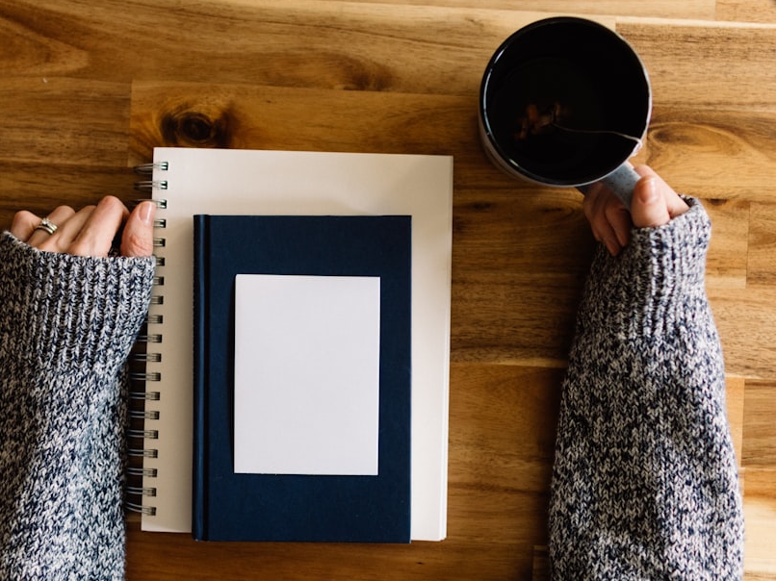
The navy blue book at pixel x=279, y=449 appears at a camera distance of 62 centimeters.
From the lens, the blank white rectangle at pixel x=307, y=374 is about 62 centimeters away.
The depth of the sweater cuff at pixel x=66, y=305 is 61 centimeters.
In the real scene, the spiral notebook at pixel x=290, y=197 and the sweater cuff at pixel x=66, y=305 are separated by 16 centimeters, point to point.
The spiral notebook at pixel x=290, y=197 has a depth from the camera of 63 centimeters.
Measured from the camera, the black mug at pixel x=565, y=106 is 59 centimeters away.
